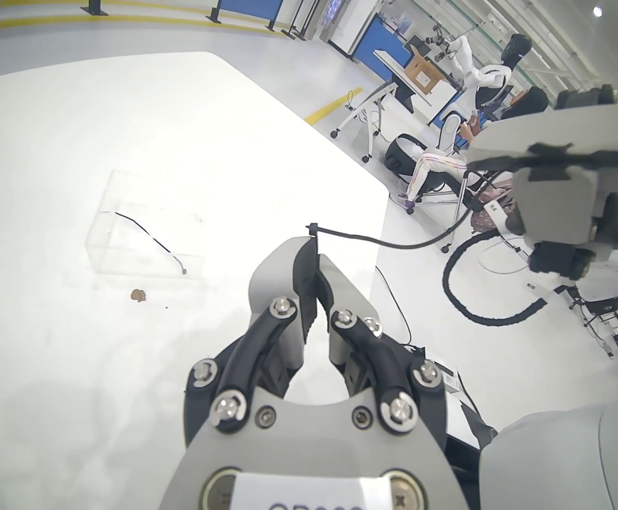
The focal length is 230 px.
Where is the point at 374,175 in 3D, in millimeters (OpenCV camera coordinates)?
(584, -775, 2242)

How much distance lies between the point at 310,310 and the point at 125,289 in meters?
0.199

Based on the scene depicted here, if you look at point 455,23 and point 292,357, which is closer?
point 292,357

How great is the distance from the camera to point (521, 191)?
0.074 m

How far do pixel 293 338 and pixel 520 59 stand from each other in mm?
2986

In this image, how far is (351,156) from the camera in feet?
7.256

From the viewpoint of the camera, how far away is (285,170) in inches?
17.34

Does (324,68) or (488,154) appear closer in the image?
(488,154)

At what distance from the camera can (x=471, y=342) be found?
1.689m

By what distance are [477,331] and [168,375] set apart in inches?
86.71

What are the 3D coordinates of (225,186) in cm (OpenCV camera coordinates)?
(-13.2, -10.2, 34.0)

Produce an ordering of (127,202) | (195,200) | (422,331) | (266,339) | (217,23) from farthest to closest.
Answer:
(217,23) > (422,331) > (195,200) > (127,202) > (266,339)

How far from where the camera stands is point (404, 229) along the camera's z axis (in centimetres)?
207.8

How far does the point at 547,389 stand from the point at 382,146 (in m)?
2.935

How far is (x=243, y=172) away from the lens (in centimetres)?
37.8

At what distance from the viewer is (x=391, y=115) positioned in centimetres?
375.4

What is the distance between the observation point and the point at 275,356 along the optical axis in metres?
0.079
